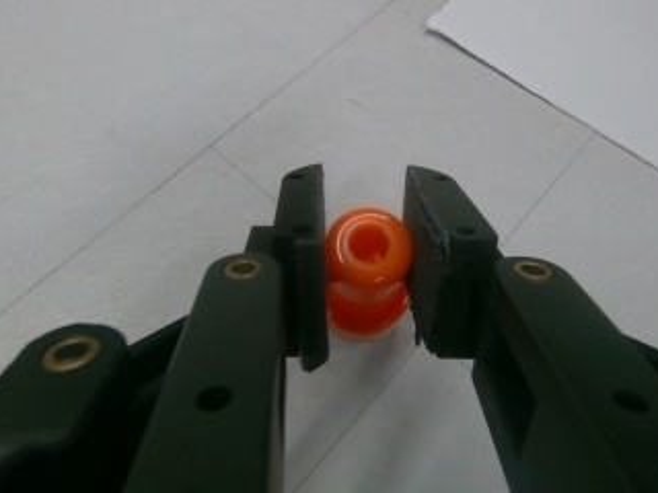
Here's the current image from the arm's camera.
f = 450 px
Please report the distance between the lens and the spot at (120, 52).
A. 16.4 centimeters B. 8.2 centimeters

A

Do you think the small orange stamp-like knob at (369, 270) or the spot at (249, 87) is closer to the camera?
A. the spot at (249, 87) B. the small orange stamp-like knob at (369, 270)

B

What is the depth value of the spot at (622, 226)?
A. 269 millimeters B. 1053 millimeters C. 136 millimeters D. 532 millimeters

C

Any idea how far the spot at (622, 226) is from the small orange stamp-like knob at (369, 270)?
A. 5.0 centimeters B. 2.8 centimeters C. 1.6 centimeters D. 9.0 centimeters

D

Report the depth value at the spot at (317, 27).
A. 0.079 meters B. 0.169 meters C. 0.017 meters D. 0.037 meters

B

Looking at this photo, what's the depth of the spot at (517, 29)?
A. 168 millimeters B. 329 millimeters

A

